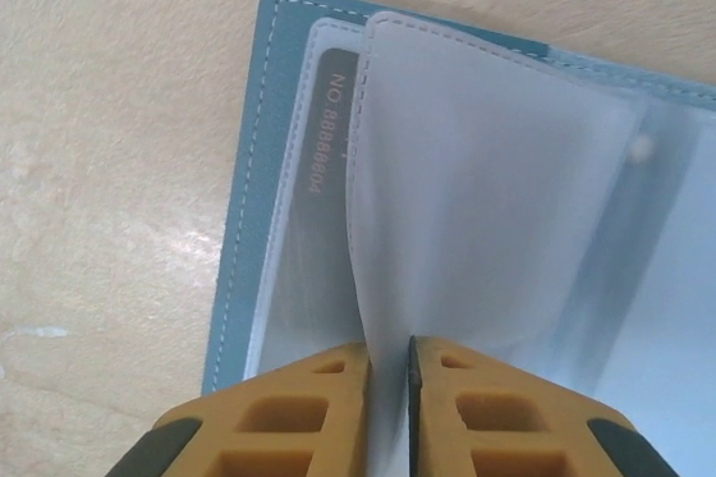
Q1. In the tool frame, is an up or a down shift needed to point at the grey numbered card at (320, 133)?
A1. It's up.

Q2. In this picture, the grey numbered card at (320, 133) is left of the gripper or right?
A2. For the grey numbered card at (320, 133), it's left.

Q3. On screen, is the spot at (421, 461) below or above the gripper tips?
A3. The spot at (421, 461) appears below the gripper tips in the camera image.

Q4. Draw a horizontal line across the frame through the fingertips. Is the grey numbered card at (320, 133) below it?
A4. No.

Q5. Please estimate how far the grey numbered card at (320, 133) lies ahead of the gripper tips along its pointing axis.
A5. About 1.2 inches.

